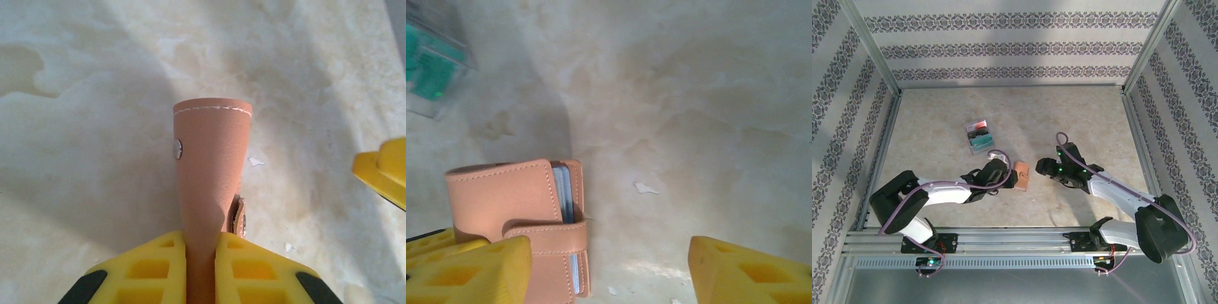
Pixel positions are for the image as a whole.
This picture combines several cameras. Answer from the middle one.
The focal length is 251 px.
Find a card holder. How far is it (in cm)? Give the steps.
Pixel: (507, 196)
Edges: (457, 240), (586, 228)
Size in the image = √((586 − 457)² + (240 − 228)²) = 130 px
True size ≈ 8.1 cm
Distance from the camera = focal length × true size ÷ size in the image = 251 × 8.1 ÷ 130 = 15.6 cm
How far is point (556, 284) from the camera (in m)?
0.162
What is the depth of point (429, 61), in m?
0.256
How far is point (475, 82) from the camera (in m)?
0.262
